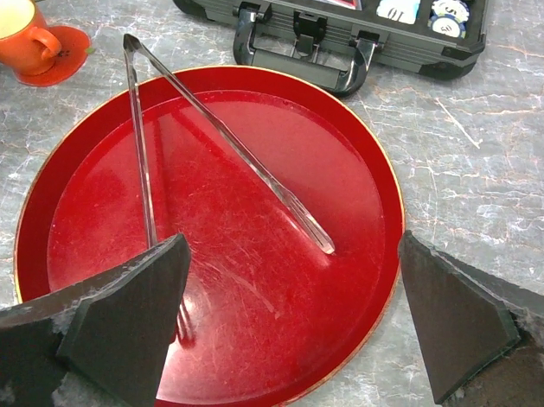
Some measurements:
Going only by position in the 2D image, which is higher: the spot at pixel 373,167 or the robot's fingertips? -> the spot at pixel 373,167
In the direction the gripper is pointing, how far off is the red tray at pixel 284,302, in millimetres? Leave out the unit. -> 39
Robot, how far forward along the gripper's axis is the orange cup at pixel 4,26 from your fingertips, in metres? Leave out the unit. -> 0.251
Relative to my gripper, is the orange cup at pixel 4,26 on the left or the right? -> left
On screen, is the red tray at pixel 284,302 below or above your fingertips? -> below
